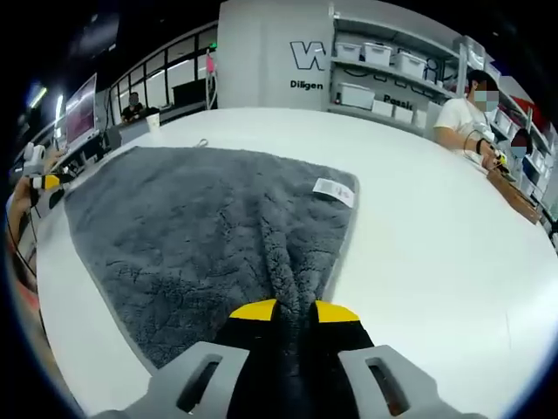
Which is more close to camera, pixel (337, 166) or pixel (369, 190)? pixel (369, 190)
What distance is there between pixel (337, 166) and pixel (291, 349) (millimetres)? Say it as you would aloud. two hundred ninety-one millimetres
Of pixel (430, 301) and pixel (291, 349), which lies nearer to the camera? pixel (291, 349)
how much farther is pixel (207, 100) compared to pixel (364, 271)
Give it in millimetres. Say it as you would aloud. two thousand sixty-one millimetres
Give me the depth of pixel (394, 147). Give it in millimetres. Say it as you would aloud. four hundred sixty-three millimetres
What's the length of the vector from pixel (207, 100) to pixel (430, 301) (millimetres)? Say it as you would aloud. three thousand one hundred two millimetres
